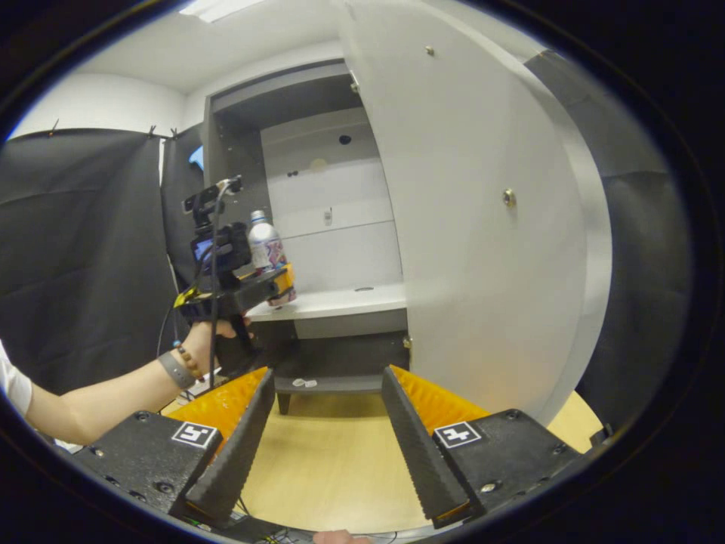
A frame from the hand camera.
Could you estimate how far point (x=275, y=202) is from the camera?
The camera is 67.2 cm from point (x=275, y=202).
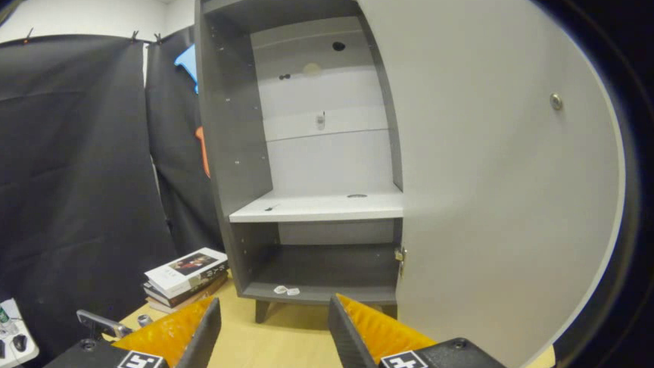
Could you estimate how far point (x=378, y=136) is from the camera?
The camera is 66.8 cm from point (x=378, y=136).
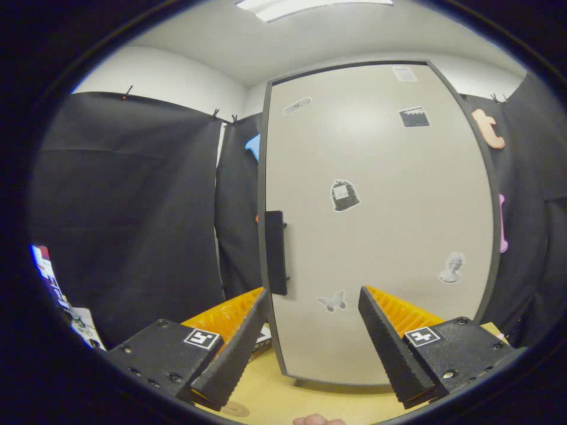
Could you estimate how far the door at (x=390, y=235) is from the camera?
The camera is 20.9 cm from the door at (x=390, y=235).
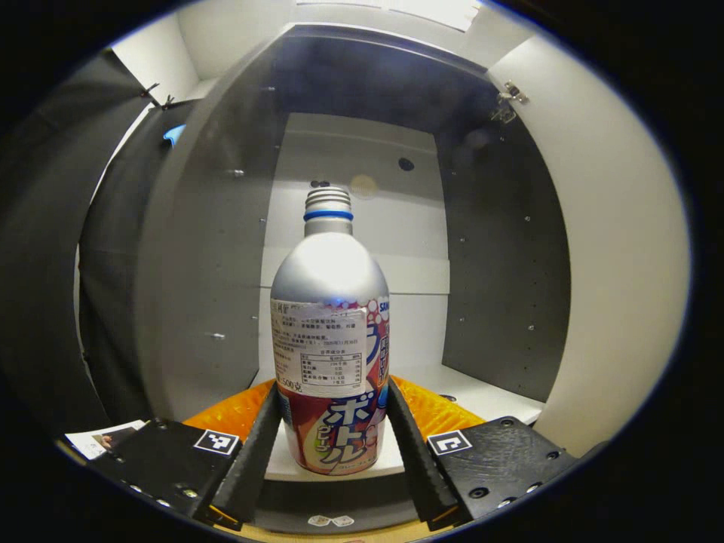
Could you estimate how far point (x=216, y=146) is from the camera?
The camera is 13.2 cm from point (x=216, y=146).
